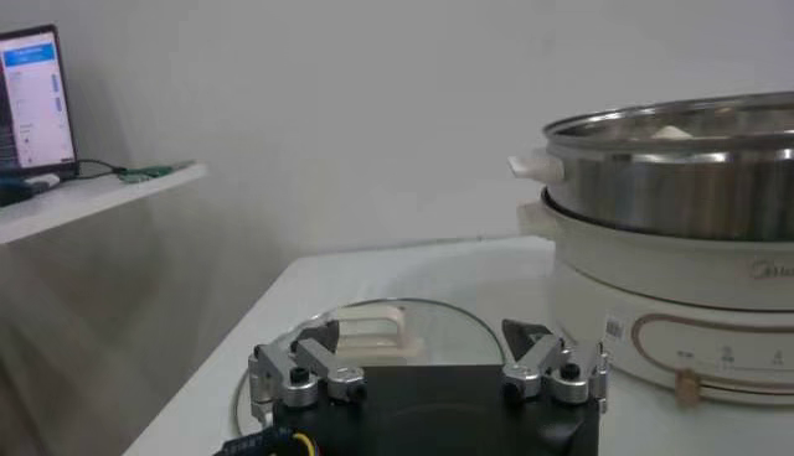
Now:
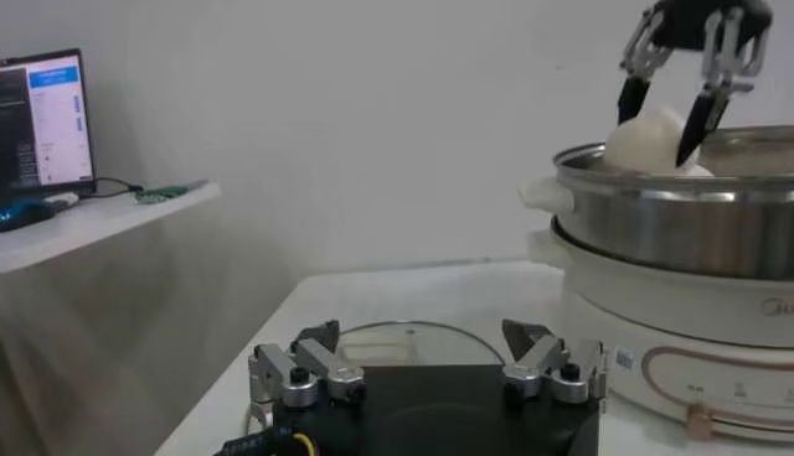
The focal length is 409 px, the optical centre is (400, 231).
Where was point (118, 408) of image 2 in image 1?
[112, 393]
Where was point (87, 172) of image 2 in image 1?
[68, 154]
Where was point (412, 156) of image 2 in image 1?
[402, 134]
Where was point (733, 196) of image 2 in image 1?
[724, 156]
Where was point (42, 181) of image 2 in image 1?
[22, 164]
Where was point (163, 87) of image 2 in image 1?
[145, 65]
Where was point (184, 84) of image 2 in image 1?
[166, 62]
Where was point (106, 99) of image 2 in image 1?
[86, 79]
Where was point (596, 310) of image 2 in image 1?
[586, 280]
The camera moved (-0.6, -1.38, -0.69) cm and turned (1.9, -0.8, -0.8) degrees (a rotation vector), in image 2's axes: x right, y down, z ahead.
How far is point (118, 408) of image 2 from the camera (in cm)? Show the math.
Same point in image 1: (112, 393)
Lens distortion: small
With the camera's turn undone = (112, 393) rotated by (-1.9, 0.8, 0.8) degrees = (114, 403)
Shift in y = 403 − 408 = -5 px, too small to triangulate
Depth by eye ≈ 100.2 cm
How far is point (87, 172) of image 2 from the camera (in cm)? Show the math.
Same point in image 1: (68, 154)
Lens distortion: small
With the camera's turn undone = (68, 154) rotated by (-1.9, 0.8, 0.8) degrees = (80, 164)
Shift in y = 164 − 172 = -8 px, too small to triangulate
Depth by eye ≈ 72.7 cm
